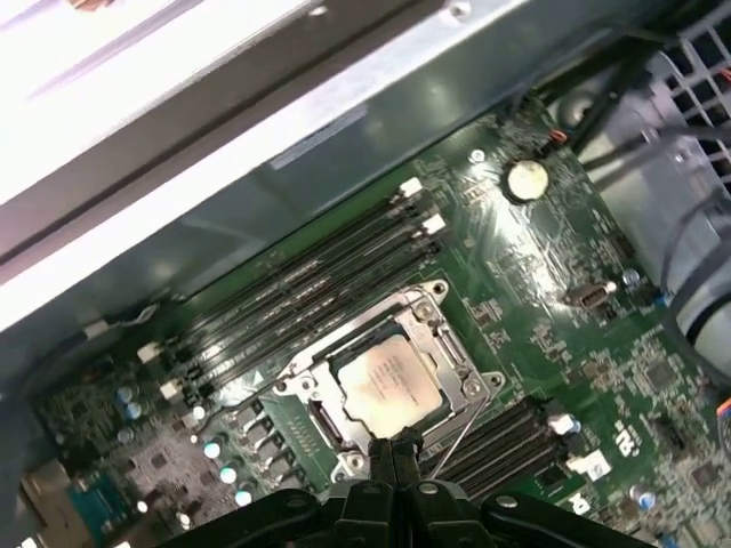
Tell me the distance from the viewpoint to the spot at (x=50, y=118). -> It's about 0.241 m away.
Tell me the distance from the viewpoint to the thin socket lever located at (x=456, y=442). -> It's about 0.232 m away.
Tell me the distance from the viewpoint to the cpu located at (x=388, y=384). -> It's about 0.226 m away.
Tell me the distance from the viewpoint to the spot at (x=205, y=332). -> It's about 0.230 m away.
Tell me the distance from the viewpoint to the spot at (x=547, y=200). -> It's about 0.233 m away.
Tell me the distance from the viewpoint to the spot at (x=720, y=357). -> It's about 0.246 m away.
